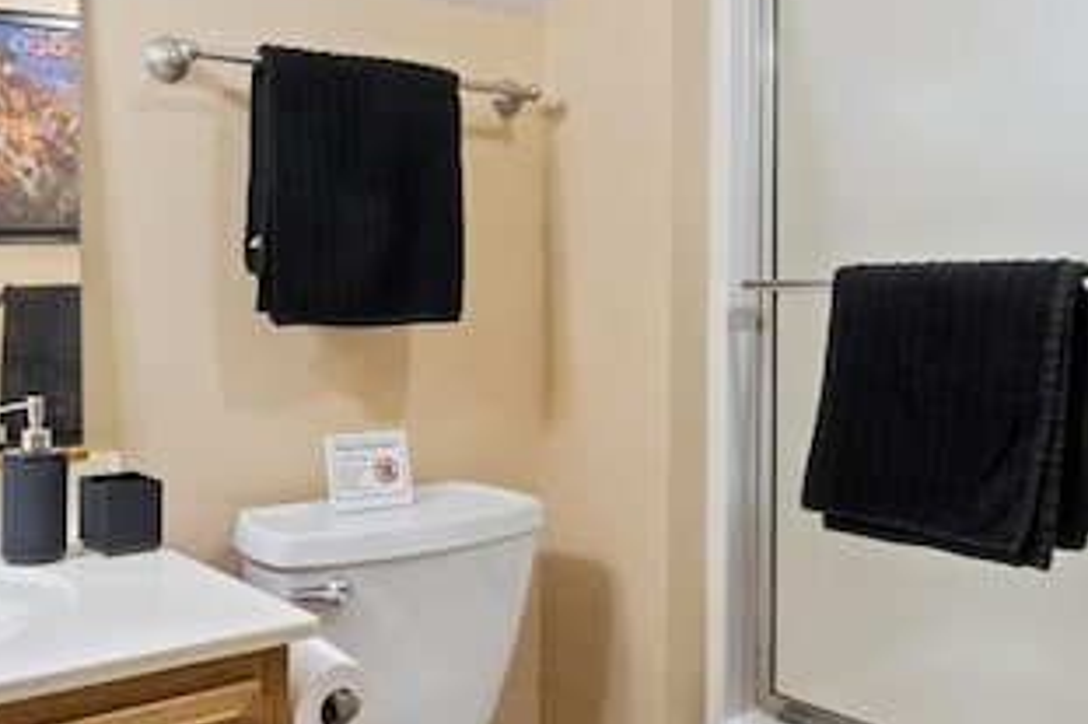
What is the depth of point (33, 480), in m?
1.411
